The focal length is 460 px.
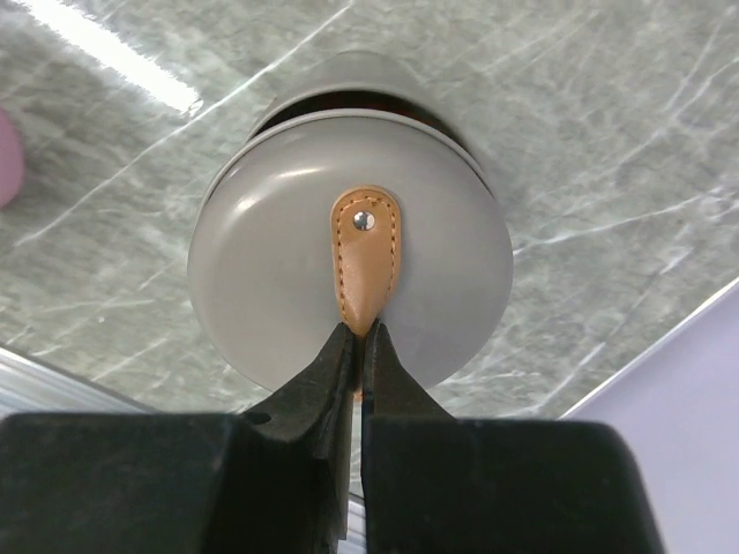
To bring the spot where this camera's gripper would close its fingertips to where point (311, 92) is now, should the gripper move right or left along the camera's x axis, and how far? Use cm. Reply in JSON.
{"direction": "left", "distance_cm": 1.8}

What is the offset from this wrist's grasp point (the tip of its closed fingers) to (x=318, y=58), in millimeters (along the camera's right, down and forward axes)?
(-34, -159, 144)

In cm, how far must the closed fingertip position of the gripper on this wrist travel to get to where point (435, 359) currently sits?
2.7

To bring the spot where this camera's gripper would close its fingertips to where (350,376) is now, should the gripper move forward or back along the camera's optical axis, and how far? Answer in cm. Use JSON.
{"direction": "back", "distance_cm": 5.2}

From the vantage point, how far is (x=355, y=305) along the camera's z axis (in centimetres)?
13.1

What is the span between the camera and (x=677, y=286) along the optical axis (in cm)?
39.4

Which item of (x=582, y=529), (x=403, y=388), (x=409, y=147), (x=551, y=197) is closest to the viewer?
(x=582, y=529)

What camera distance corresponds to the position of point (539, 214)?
35.4 centimetres

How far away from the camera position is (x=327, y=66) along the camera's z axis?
27.9cm

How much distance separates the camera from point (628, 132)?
325 millimetres

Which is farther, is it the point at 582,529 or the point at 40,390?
the point at 40,390

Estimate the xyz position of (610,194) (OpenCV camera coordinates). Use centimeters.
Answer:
(17.9, -6.2, 34.8)

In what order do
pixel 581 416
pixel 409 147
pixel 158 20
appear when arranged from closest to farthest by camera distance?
pixel 409 147 → pixel 158 20 → pixel 581 416

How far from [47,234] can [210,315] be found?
0.288 m

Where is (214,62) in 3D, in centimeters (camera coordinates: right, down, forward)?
(-10.6, -13.7, 29.2)

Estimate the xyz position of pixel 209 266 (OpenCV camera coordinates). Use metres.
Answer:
(-0.050, -0.003, 0.135)

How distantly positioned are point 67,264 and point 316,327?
0.313m

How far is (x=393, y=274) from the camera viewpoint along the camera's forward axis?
129 mm

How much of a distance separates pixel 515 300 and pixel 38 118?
1.255 feet

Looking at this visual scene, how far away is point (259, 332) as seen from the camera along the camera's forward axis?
148mm

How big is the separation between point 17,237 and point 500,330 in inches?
15.77

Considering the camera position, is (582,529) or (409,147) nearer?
(582,529)

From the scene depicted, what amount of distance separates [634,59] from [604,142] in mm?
56

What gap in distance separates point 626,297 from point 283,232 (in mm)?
364

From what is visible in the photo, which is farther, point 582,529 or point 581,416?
point 581,416

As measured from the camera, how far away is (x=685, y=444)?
1.336ft

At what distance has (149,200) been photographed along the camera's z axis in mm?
336
